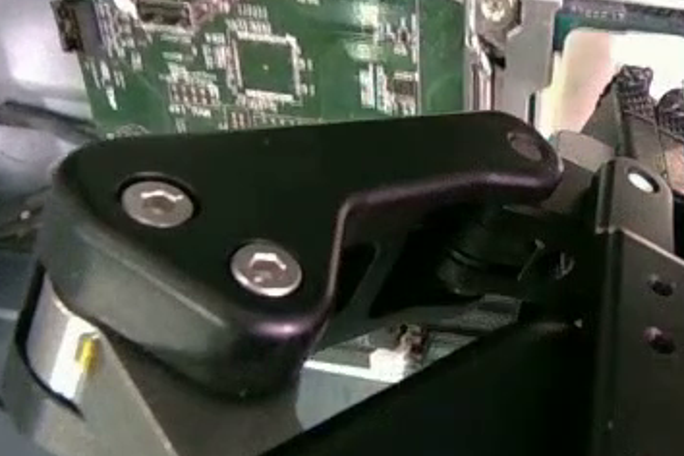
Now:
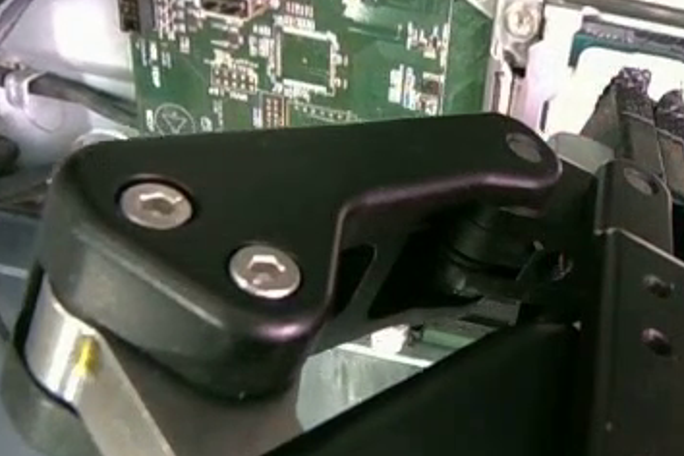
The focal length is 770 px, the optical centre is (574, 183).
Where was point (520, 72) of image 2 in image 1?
[500, 62]
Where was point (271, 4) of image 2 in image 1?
[221, 9]
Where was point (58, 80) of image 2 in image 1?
[19, 107]
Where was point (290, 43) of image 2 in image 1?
[248, 50]
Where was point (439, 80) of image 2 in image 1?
[413, 78]
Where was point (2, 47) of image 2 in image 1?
out of view
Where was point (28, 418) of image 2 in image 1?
on the gripper
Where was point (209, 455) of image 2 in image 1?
on the gripper
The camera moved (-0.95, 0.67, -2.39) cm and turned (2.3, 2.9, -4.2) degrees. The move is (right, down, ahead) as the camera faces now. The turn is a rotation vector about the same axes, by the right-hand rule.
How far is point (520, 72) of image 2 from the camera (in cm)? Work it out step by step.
In image 1: (500, 62)
Lens distortion: small
Without the rotation = (500, 62) rotated by (-2.3, -2.9, 4.2) degrees = (469, 86)
Disparity in x = 469 - 520 = -51 px
Pixels from centre = 469 - 574 = -105 px
Depth = (focal length * move right - pixels from centre * move ahead) / disparity = (770 * (-0.95) - (-105) * (-2.39)) / (-51) = (-731.5 - 250.95) / (-51) = -982.45 / (-51) = 19.3 cm
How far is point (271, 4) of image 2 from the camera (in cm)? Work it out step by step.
In image 1: (221, 9)
Lens distortion: small
Without the rotation = (221, 9) rotated by (-2.3, -2.9, 4.2) degrees = (189, 10)
Disparity in x = 189 - 271 = -82 px
Pixels from centre = 189 - 574 = -385 px
Depth = (focal length * move right - pixels from centre * move ahead) / disparity = (770 * (-0.95) - (-385) * (-2.39)) / (-82) = (-731.5 - 920.15) / (-82) = -1651.65 / (-82) = 20.1 cm
